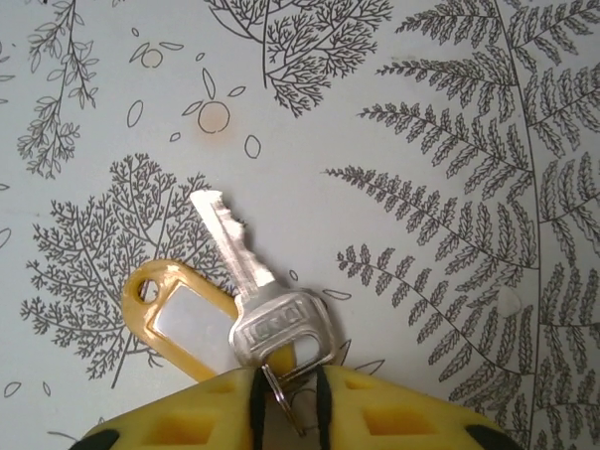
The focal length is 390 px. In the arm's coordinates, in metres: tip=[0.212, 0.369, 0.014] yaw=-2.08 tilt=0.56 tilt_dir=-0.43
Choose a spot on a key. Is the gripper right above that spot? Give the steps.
Key: pixel (278, 315)
Where the gripper would land: (290, 383)
Offset right in the image ≈ -0.003 m
Offset up in the image ≈ 0.016 m
Image right, in the arm's axes = (cos(yaw), sin(yaw)) = (cos(-2.08), sin(-2.08)) = (-0.487, -0.873)
Image up, in the arm's axes = (-sin(yaw), cos(yaw)) = (0.873, -0.487)
Move = offset right * image right + offset up * image up = -0.003 * (-0.487, -0.873) + 0.016 * (0.873, -0.487) = (0.015, -0.005) m
Goal = tip + move = (0.212, 0.369) + (0.015, -0.005) = (0.227, 0.364) m
Distance to move = sqrt(0.015^2 + (-0.005)^2) = 0.016 m
Lined up (within 0.02 m)? 0.016 < 0.02, so yes
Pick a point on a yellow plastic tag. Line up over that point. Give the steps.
Yellow plastic tag: pixel (184, 323)
Where the gripper would land: (290, 383)
Offset right in the image ≈ -0.028 m
Offset up in the image ≈ 0.014 m
Image right, in the arm's axes = (cos(yaw), sin(yaw)) = (cos(-2.08), sin(-2.08)) = (-0.487, -0.873)
Image up, in the arm's axes = (-sin(yaw), cos(yaw)) = (0.873, -0.487)
Move = offset right * image right + offset up * image up = -0.028 * (-0.487, -0.873) + 0.014 * (0.873, -0.487) = (0.026, 0.018) m
Goal = tip + move = (0.212, 0.369) + (0.026, 0.018) = (0.238, 0.387) m
Distance to move = sqrt(0.026^2 + 0.018^2) = 0.032 m
Lined up already (within 0.02 m)? 0.032 >= 0.02, so no
